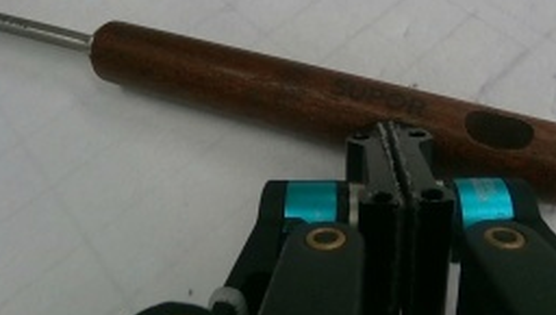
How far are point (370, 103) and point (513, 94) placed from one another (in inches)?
1.97

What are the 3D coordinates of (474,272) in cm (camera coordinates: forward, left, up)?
(6.3, -2.7, -1.6)

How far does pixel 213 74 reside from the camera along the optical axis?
122 mm

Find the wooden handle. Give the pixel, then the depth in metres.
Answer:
(311, 96), 0.099 metres

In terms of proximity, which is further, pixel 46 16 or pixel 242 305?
pixel 46 16

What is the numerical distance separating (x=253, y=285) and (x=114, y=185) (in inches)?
2.59

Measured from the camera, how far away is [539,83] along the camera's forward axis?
118 millimetres

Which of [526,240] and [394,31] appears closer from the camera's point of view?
[526,240]

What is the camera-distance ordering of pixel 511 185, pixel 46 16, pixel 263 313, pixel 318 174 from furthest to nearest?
pixel 46 16 → pixel 318 174 → pixel 511 185 → pixel 263 313

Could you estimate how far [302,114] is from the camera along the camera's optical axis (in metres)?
0.105

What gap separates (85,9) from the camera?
0.161 metres

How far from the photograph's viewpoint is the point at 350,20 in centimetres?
14.0

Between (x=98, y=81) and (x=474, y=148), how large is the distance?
0.108 meters

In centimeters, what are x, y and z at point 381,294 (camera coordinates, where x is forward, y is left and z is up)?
(7.5, -1.7, -2.2)

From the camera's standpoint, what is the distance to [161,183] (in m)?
0.123

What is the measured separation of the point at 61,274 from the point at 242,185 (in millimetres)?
45

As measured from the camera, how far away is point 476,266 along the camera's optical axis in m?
0.062

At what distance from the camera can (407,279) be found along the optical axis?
2.96 inches
